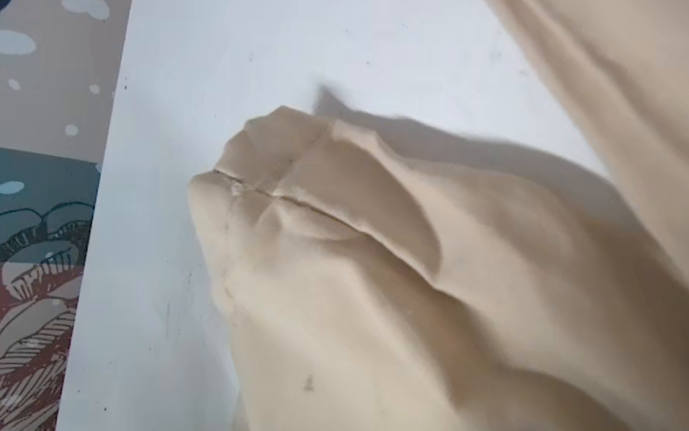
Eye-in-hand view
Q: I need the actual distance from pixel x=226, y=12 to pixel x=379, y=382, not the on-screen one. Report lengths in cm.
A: about 19.6 centimetres
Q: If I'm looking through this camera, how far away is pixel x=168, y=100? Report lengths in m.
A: about 0.320 metres
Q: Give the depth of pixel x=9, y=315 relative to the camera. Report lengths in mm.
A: about 504 millimetres
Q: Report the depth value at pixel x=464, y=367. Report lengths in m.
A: about 0.103 metres
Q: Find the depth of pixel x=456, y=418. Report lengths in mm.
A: about 100 millimetres
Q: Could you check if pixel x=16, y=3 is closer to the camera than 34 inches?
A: yes
